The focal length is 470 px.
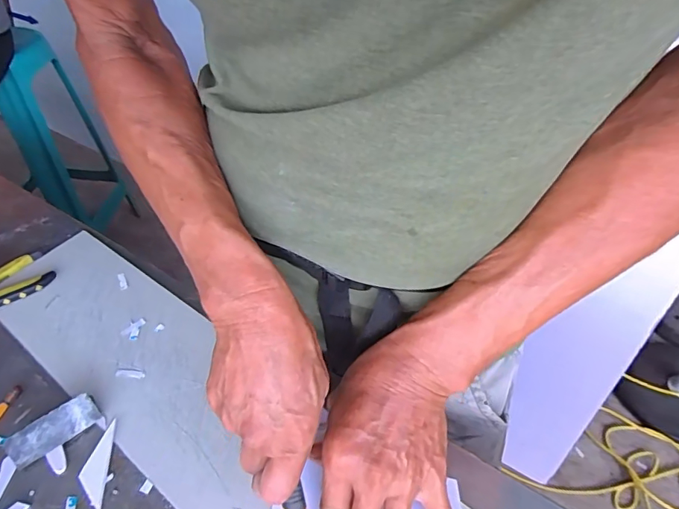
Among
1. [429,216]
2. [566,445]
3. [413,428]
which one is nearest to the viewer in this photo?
[429,216]

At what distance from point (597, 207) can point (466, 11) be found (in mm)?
151

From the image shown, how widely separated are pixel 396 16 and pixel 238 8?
0.273 ft

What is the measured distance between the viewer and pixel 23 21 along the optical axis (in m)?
1.815

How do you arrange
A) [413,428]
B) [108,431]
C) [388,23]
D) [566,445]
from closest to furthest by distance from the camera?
[388,23] < [413,428] < [108,431] < [566,445]

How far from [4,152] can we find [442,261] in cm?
162.1

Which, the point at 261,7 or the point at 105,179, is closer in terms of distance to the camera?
the point at 261,7

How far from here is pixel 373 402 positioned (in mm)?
325

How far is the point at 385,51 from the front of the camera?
0.223 m

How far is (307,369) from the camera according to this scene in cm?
30.3

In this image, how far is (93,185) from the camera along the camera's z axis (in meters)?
1.426

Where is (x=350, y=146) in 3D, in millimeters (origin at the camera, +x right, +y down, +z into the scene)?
(4, -53, 235)

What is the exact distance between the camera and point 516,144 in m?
0.267

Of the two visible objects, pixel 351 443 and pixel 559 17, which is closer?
pixel 559 17

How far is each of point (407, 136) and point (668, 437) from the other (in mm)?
1355

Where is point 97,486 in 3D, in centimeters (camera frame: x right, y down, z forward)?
(-19.2, 18.4, 34.5)

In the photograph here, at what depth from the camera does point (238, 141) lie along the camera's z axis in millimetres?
305

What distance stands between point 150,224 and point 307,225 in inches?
59.66

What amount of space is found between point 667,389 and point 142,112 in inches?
56.87

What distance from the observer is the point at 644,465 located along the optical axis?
3.891 feet

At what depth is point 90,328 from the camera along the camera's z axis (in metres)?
0.447

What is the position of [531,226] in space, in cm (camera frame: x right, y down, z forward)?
(11.6, -1.8, 31.4)

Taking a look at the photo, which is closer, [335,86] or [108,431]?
[335,86]
